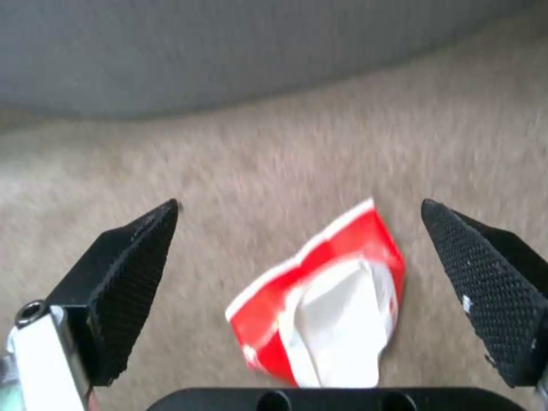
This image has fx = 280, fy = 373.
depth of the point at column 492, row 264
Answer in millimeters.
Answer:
84 millimeters
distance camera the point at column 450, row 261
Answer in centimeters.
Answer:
10.4 centimeters
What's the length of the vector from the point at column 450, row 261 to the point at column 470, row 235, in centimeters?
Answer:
1.4 centimeters
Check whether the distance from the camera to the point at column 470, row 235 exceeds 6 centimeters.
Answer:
yes
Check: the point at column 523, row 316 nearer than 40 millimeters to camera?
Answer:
no
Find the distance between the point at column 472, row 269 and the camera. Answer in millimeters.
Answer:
93 millimeters
